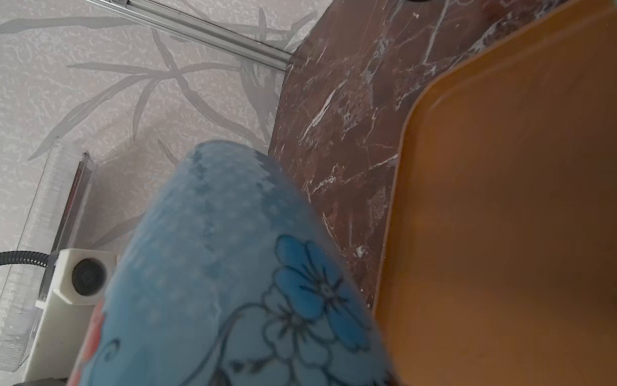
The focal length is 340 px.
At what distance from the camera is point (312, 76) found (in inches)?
21.82

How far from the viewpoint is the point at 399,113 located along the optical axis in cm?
32.1

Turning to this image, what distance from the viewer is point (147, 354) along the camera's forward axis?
5.6 cm

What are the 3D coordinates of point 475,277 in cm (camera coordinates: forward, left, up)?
(21.0, -8.7, -4.4)

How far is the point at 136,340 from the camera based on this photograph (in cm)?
5.8

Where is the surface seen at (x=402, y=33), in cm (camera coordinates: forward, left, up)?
(35.2, -8.2, 13.9)

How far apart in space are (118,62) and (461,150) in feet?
2.171

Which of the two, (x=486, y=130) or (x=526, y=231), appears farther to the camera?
(x=486, y=130)

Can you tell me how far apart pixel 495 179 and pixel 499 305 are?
0.209 ft

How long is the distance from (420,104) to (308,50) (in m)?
0.377

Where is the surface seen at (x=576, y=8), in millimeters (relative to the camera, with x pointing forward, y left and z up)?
(197, -120, 80)

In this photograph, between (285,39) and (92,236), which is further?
(285,39)

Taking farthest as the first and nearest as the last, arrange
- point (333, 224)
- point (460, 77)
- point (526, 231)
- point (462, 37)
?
point (333, 224)
point (462, 37)
point (460, 77)
point (526, 231)

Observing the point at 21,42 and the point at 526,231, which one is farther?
the point at 21,42

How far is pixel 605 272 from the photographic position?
163mm

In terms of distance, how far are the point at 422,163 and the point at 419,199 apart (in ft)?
0.084

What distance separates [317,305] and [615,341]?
13.9 centimetres

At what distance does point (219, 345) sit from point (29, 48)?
0.787 m

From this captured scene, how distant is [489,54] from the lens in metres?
0.234

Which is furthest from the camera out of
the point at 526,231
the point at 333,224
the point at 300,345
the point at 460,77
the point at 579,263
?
the point at 333,224

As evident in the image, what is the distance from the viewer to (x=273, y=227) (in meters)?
0.085

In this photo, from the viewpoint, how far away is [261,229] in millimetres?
83

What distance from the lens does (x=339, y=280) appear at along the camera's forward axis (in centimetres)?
8.3
